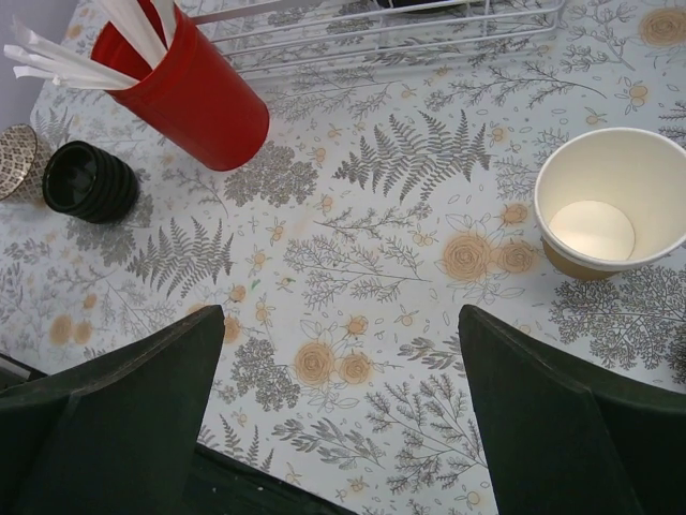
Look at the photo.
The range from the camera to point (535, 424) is 90 millimetres.
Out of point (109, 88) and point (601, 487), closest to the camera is point (601, 487).
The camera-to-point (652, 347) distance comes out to 309 millimetres.
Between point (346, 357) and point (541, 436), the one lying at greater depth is point (346, 357).
